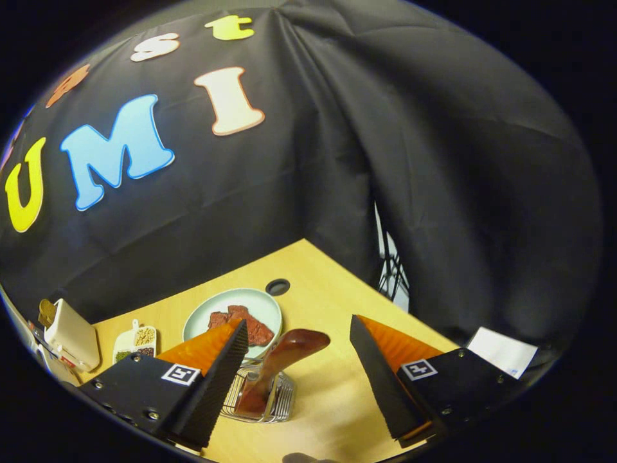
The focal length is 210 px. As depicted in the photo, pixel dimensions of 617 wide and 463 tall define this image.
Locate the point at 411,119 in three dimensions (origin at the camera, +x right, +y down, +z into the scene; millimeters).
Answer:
(280, -341, 432)

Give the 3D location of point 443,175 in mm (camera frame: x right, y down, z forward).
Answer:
(349, -162, 433)

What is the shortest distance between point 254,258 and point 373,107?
652 millimetres

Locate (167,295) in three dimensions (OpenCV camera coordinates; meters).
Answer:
(-0.454, 0.234, 0.530)

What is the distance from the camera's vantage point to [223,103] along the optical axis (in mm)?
484

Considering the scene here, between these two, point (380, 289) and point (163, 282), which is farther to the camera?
point (380, 289)

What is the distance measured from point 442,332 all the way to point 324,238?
1.880 feet

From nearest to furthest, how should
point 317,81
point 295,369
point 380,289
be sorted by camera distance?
1. point 295,369
2. point 317,81
3. point 380,289

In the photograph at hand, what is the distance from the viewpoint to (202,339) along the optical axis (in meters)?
0.096

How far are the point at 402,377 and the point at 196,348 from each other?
4.15 inches

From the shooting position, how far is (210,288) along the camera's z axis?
0.456m

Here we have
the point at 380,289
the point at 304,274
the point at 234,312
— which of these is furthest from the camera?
the point at 380,289

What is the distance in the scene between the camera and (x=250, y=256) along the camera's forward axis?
2.126 feet

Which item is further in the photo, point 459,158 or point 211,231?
point 211,231

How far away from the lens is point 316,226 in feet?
2.303

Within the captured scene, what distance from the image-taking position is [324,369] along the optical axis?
0.771ft

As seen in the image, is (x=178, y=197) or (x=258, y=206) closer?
(x=178, y=197)

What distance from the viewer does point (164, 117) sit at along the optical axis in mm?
404

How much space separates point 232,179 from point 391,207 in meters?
0.469

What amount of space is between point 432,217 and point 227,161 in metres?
0.600

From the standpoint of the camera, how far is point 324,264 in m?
0.468

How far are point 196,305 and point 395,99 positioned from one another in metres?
0.797

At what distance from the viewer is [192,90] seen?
1.375 feet
